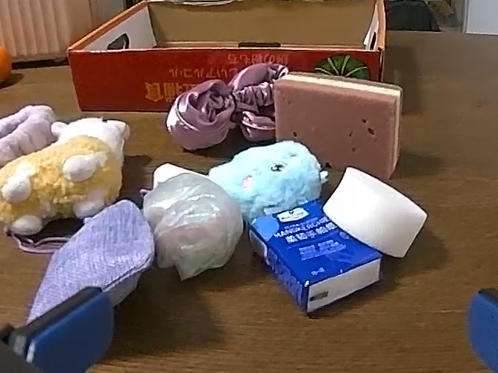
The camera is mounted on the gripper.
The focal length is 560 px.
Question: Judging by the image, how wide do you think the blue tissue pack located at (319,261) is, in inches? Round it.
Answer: 2

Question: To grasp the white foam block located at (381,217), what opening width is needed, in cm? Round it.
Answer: 4

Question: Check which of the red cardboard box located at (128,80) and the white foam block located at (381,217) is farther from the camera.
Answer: red cardboard box

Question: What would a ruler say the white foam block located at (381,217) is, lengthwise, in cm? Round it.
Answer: 6

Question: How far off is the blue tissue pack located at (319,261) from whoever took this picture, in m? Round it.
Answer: 0.32

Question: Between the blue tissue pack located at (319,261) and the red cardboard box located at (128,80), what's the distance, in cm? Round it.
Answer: 34

